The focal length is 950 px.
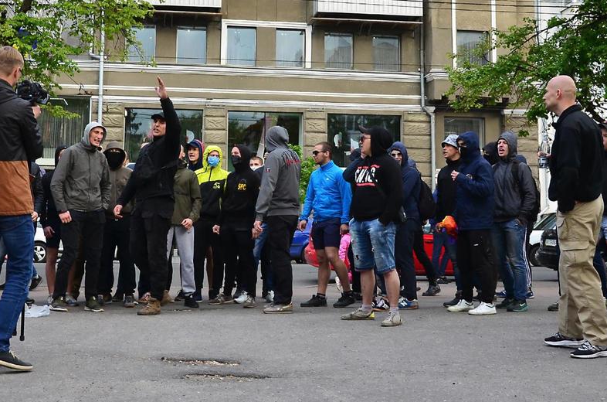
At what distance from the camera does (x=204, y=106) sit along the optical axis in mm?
34711

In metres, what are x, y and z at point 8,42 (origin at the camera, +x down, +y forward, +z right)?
(-3.45, 20.35, -6.48)

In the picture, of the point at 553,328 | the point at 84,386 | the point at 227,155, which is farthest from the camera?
the point at 227,155

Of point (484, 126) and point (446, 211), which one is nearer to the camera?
point (446, 211)

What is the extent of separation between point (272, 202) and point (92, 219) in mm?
2180

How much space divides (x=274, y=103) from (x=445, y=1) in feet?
25.6

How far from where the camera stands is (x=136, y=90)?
3410 centimetres

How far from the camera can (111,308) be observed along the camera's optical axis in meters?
11.5

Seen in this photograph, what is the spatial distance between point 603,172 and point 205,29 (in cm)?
2813

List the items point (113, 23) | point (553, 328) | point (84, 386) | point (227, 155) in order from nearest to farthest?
point (84, 386)
point (553, 328)
point (113, 23)
point (227, 155)

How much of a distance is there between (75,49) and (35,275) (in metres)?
10.2

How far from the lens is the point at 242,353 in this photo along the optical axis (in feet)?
25.7

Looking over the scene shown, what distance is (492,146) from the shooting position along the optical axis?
1261 centimetres

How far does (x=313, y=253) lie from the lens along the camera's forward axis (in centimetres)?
1875

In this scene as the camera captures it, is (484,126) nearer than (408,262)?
No

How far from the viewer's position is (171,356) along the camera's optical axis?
24.8ft

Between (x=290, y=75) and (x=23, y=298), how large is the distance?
29088mm

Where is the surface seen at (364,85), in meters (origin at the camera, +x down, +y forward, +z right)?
(-4.38, 35.88, 2.32)

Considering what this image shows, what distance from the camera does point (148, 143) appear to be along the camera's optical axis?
11.2m

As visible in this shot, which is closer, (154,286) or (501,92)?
(154,286)

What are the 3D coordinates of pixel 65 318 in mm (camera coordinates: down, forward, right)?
(1264, 10286, -2581)

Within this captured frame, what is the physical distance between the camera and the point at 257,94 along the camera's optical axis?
3511cm

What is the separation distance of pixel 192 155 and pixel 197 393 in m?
7.09
